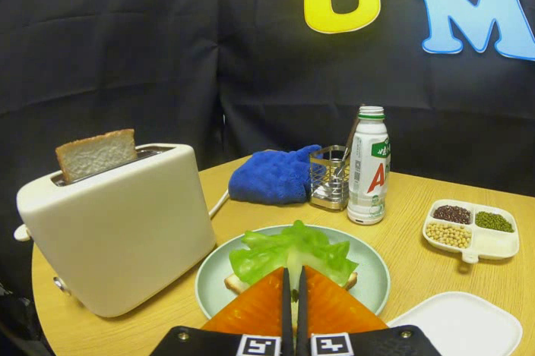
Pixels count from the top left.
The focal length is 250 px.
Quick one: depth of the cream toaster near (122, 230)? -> Approximately 18.6 centimeters.
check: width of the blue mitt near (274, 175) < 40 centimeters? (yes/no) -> Yes.
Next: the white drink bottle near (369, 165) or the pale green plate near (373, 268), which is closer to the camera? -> The pale green plate is closer.
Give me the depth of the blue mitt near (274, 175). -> I'd say 46.7 centimeters.
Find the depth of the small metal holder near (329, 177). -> 43.8 centimeters, roughly.
